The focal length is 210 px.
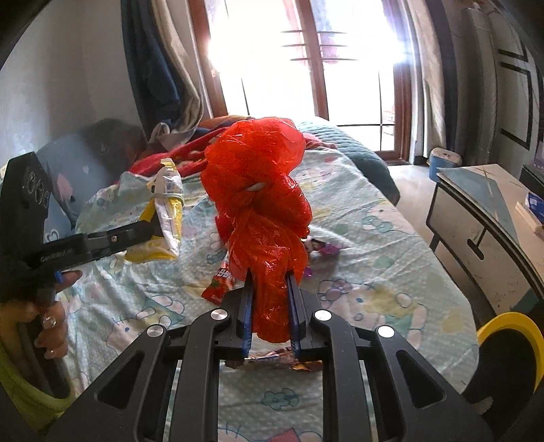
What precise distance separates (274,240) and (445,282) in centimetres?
21.5

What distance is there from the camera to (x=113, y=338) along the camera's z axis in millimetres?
174

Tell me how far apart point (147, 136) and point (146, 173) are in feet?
2.27

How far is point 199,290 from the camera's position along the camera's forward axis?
231 mm

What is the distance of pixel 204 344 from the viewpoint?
0.06 m

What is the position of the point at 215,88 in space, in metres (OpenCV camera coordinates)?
(-0.423, -1.034, 1.317)

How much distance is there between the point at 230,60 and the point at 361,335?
5.791 feet

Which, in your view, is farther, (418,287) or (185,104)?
(185,104)

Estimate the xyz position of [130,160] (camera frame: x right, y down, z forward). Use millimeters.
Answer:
(-1039, -465, 1247)

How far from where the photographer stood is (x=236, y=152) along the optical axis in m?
0.12

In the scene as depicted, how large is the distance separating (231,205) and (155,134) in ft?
4.05

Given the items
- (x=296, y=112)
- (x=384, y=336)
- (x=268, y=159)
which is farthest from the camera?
(x=296, y=112)

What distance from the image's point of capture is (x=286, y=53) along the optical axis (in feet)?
3.98

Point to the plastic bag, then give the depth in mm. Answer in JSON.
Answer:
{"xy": [262, 211], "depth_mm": 121}

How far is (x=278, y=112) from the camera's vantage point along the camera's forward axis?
1525 millimetres

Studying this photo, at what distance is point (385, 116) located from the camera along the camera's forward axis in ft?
5.00

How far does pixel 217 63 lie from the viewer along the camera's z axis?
3.994 ft

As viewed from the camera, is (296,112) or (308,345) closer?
(308,345)
